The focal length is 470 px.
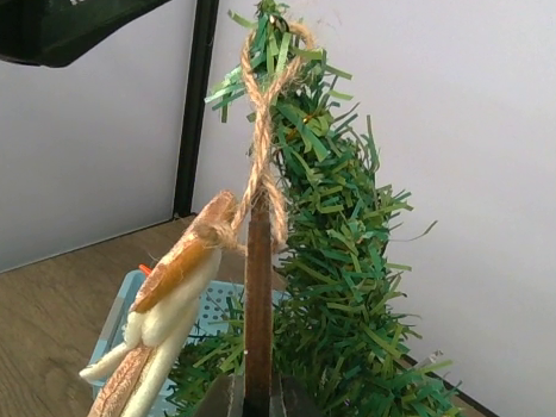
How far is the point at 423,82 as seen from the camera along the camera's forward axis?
661 millimetres

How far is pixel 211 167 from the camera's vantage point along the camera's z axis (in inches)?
38.44

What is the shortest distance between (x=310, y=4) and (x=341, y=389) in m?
0.71

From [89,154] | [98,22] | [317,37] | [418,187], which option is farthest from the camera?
[89,154]

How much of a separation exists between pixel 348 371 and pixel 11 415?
0.52 m

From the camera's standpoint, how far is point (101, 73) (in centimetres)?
77.0

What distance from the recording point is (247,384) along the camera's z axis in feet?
0.28

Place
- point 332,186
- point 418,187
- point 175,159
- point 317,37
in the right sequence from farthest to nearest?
point 175,159, point 317,37, point 418,187, point 332,186

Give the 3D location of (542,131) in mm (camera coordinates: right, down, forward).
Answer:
(317, -92, 583)

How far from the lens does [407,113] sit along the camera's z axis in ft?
2.24

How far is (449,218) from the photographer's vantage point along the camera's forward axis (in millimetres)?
677

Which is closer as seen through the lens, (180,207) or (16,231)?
(16,231)

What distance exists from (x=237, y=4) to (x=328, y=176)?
78.2cm

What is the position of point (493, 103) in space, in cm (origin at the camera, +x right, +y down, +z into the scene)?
(27.1, -13.2, 61.0)

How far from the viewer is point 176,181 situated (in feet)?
3.36

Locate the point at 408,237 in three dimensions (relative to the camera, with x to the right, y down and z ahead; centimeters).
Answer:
(19.9, 4.6, 72.3)

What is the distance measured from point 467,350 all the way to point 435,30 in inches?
18.05

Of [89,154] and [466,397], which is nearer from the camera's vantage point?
[466,397]

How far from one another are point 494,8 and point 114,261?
67.2cm

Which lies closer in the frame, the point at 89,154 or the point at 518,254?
the point at 518,254

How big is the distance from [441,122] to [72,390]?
1.960ft

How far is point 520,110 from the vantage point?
593mm

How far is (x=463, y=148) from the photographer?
64.4 cm
